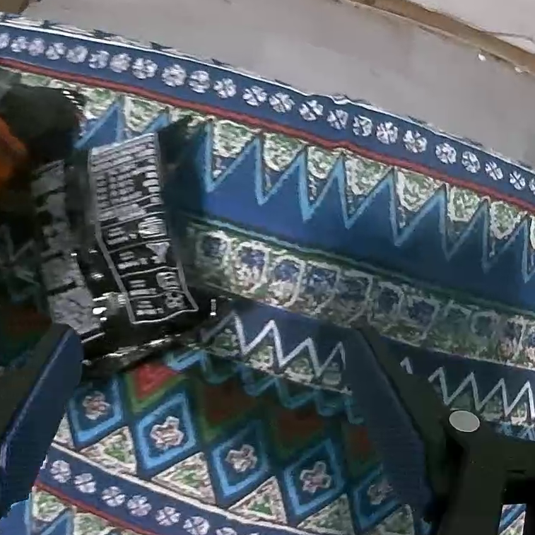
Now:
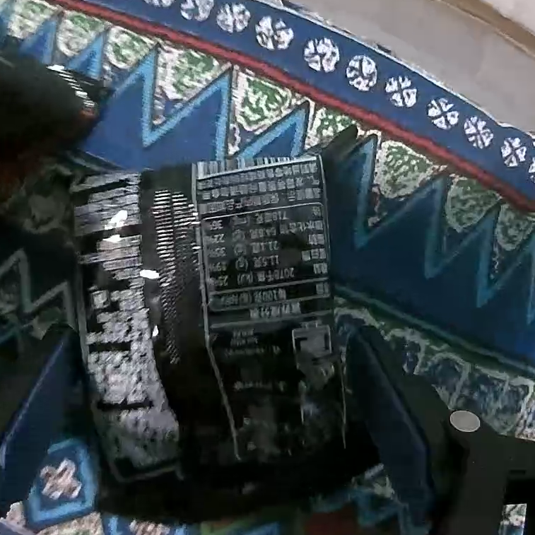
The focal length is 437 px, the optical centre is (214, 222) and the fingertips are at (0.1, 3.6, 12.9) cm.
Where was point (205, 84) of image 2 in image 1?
[107, 107]
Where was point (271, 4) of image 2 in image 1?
[143, 49]
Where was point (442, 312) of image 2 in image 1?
[278, 227]
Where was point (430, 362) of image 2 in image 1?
[275, 263]
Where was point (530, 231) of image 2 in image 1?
[334, 161]
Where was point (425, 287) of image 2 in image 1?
[261, 211]
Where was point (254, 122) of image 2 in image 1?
[138, 125]
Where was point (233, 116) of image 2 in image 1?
[125, 124]
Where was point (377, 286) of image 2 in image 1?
[226, 215]
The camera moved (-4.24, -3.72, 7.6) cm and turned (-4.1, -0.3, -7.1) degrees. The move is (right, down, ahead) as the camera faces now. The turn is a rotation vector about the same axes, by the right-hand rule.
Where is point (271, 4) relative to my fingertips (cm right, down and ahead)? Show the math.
In image 1: (143, 49)
Lens distortion: too large to triangulate
Depth: about 13.2 cm
Right of the camera: about 1.9 cm
Down from the camera: about -7.3 cm
Offset = (right, down, depth) - fingertips = (1.9, -7.3, 13.2) - (0.1, 3.6, 12.9) = (1.8, -10.9, 0.3) cm
Between the fingers? no
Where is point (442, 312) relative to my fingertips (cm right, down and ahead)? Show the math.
In image 1: (278, 227)
Lens distortion: too large to triangulate
Depth: about 12.2 cm
Right of the camera: about 7.2 cm
Down from the camera: about 2.8 cm
Offset = (right, down, depth) - fingertips = (7.2, 2.8, 12.2) - (0.1, 3.6, 12.9) = (7.1, -0.8, -0.7) cm
Between the fingers? no
